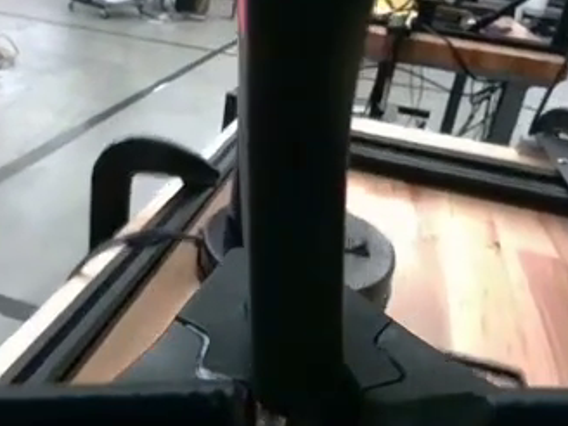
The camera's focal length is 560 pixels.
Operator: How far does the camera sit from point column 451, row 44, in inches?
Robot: The depth is 57.1 inches.
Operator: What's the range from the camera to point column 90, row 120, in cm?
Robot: Around 302.8 centimetres.
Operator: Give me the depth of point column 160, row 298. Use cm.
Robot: Approximately 33.6 centimetres.
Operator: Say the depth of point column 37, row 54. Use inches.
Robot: Somewhere near 157.8 inches.
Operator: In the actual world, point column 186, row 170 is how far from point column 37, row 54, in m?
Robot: That's roughly 4.165 metres.
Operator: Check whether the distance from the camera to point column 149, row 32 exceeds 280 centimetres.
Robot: Yes.
